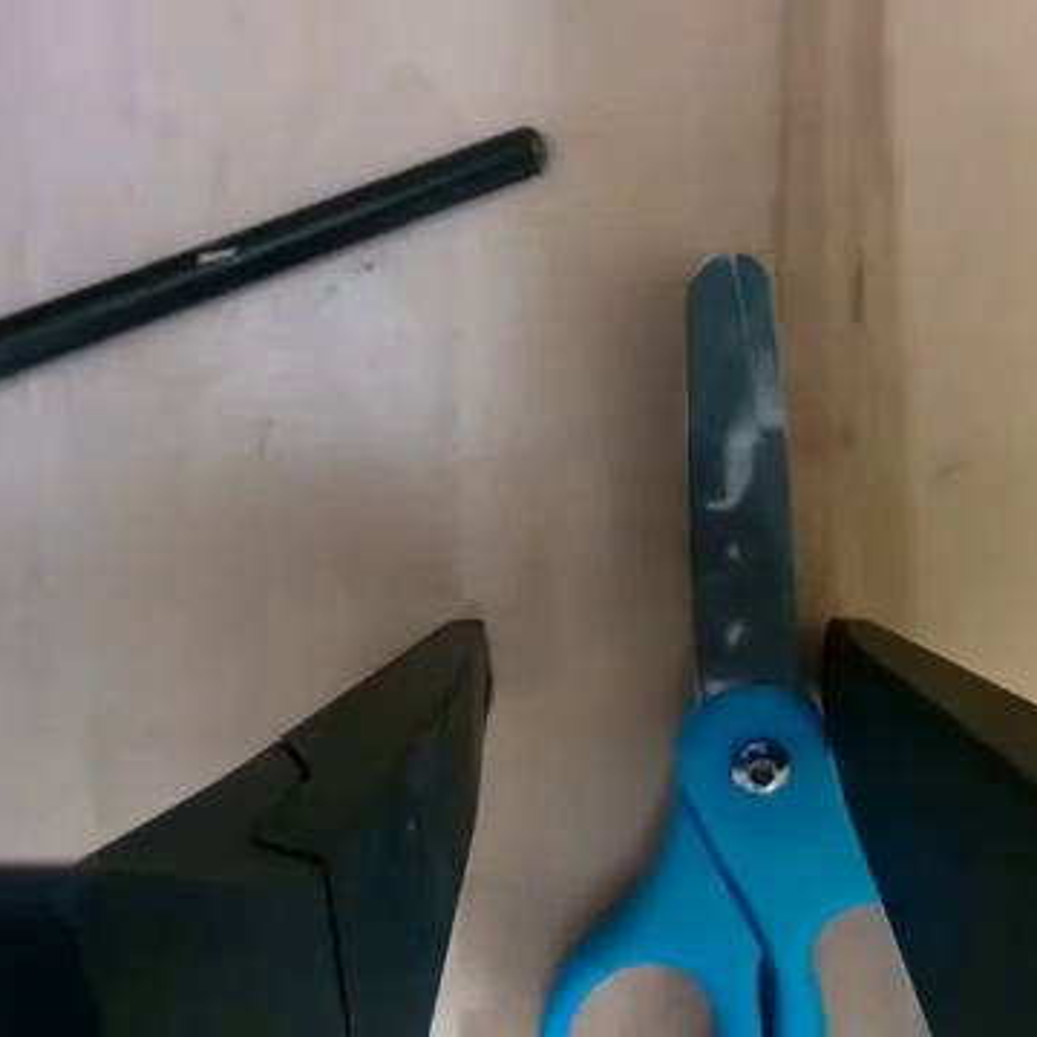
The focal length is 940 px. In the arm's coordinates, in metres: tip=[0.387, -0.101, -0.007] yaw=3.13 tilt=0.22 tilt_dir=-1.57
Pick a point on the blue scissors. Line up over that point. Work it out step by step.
Blue scissors: pixel (741, 894)
Going straight down, the gripper lands at: (677, 675)
Error right in the picture ≈ 0.007 m
Error up in the picture ≈ -0.024 m
Picture right, in the arm's axes = (cos(yaw), sin(yaw)) = (cos(3.13), sin(3.13)) = (-1.000, 0.012)
Picture up, in the arm's axes = (-sin(yaw), cos(yaw)) = (-0.012, -1.000)
Move = error right * picture right + error up * picture up = 0.007 * (-1.000, 0.012) + (-0.024) * (-0.012, -1.000) = (-0.007, 0.024) m
Target = tip + move = (0.387, -0.101) + (-0.007, 0.024) = (0.380, -0.077) m
Length of the move = sqrt((-0.007)^2 + 0.024^2) = 0.025 m
Lined up before the move (within 0.02 m)? 0.025 >= 0.02, so no
